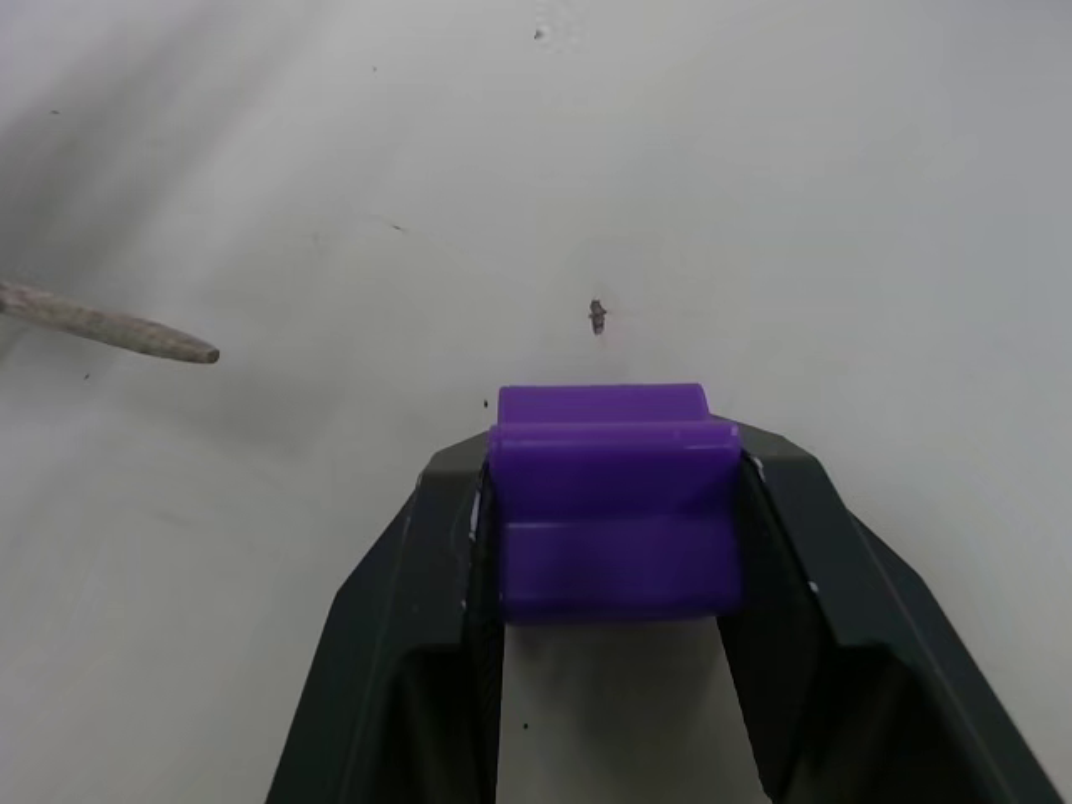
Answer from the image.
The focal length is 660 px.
What's the grasp width for the purple block at x=612, y=476 in cm? A rough figure will do. Use a full sentence.
A grasp on the purple block at x=612, y=476 requires a jaw opening of about 3 cm.
